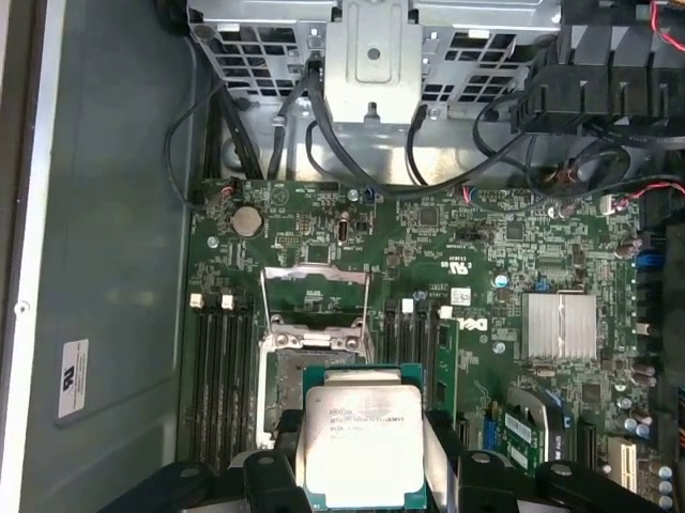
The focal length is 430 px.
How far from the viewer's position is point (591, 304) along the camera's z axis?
0.272 m

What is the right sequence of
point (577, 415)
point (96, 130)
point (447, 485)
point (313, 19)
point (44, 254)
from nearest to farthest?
point (447, 485), point (44, 254), point (96, 130), point (313, 19), point (577, 415)

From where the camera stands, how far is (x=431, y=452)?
137mm

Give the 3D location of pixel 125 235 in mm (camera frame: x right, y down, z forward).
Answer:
(-108, -13, 213)

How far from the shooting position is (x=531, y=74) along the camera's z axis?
0.780 feet

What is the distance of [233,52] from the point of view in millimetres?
249

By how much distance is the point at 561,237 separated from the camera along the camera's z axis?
0.285 metres

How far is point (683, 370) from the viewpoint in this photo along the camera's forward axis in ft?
0.800

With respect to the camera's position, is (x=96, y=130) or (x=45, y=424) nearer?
(x=45, y=424)

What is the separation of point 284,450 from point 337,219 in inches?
7.37

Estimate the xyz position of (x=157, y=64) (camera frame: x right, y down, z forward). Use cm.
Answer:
(-10.3, -11.2, 23.9)

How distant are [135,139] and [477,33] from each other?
186 mm

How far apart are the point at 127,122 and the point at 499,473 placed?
216 mm

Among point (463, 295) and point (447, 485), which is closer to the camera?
point (447, 485)

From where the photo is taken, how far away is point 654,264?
0.894 feet

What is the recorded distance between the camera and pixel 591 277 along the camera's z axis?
0.282 meters

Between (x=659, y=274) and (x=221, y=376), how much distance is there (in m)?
0.292
